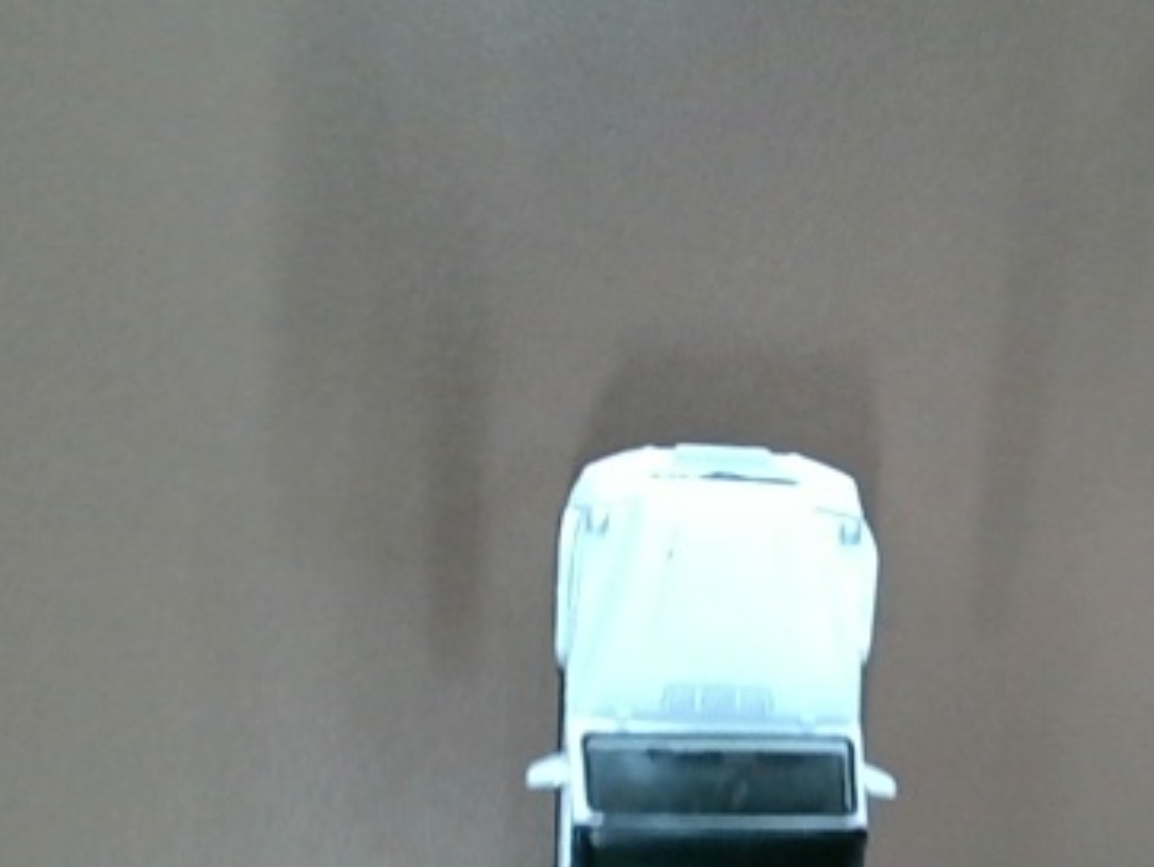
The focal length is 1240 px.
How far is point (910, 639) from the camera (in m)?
0.225
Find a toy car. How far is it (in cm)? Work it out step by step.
Pixel: (709, 779)
Opposite edges: (558, 846), (864, 836)
Span in the image = √((864 - 558)² + (846 - 836)²) = 306 px
Real span ≈ 4.3 cm
Depth = focal length · real span / span in the image = 1240 · 4.3 / 306 = 17.4 cm
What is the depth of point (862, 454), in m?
0.216
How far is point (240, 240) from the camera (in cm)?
19.8
